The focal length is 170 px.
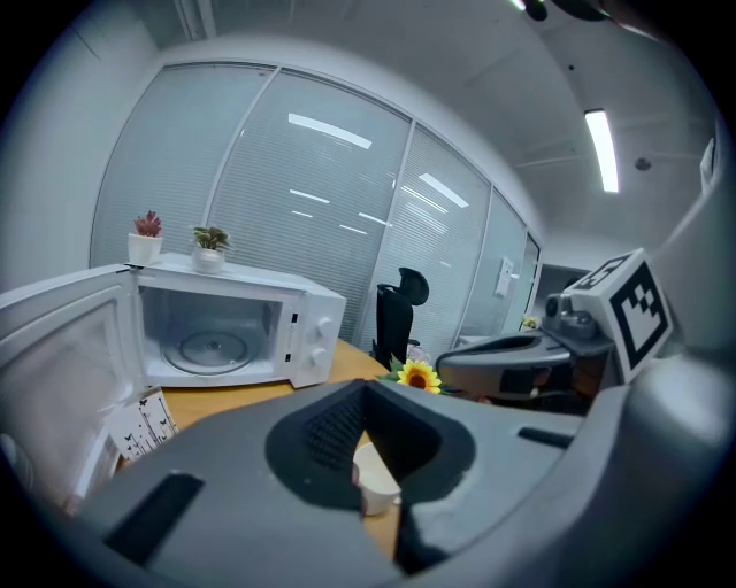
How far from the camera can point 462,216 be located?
4.687 feet

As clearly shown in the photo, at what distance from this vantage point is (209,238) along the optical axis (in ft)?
0.740

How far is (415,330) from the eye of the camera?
1.430 meters

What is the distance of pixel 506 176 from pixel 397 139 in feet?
5.750

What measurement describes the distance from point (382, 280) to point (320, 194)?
2.310 ft

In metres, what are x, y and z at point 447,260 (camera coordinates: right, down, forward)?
(0.707, -0.306, 1.435)

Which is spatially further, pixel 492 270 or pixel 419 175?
pixel 492 270

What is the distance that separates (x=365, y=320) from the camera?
123.5 centimetres

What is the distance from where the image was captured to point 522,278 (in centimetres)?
218.7

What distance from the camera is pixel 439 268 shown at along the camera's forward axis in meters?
1.413

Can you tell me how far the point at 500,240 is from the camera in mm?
1749

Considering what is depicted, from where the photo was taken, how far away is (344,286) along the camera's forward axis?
1.139 meters

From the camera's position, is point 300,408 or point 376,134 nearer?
point 300,408

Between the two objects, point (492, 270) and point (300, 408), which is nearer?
point (300, 408)

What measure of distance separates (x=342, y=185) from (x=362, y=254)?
1.553ft

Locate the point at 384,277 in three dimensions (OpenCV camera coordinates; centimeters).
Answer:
(12.0, -12.4, 122.4)

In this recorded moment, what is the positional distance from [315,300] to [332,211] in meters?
0.843
